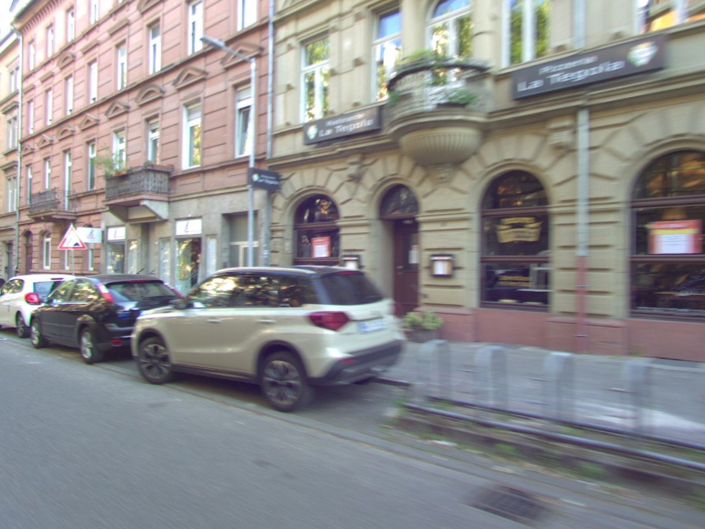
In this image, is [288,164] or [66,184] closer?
[288,164]

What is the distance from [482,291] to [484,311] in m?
0.47

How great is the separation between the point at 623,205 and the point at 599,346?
226cm

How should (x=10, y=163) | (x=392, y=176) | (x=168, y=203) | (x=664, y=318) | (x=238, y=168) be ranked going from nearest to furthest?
1. (x=664, y=318)
2. (x=392, y=176)
3. (x=238, y=168)
4. (x=168, y=203)
5. (x=10, y=163)

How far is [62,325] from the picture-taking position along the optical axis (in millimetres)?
8903

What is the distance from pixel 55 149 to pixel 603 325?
2591 cm

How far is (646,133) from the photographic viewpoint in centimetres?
772

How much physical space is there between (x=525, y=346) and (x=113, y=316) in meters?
7.27

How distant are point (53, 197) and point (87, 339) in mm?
19558

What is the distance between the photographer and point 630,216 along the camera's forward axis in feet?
27.1

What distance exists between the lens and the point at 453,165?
9948mm

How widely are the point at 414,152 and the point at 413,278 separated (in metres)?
3.08

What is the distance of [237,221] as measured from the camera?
15.1 metres

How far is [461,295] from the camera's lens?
978cm

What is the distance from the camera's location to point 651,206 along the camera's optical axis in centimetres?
807

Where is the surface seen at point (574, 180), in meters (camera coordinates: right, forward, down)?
(3.80, 8.46, -1.40)

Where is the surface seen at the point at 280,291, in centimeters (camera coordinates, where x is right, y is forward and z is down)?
(-85, 576, 30)

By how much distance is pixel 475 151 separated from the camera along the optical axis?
9547 millimetres

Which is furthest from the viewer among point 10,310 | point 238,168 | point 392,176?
point 238,168

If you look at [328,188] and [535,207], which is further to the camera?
[328,188]

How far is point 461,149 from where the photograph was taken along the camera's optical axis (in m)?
9.41

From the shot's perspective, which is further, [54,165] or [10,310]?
[54,165]

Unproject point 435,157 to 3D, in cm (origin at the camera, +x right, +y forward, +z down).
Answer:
(164, 972, -206)
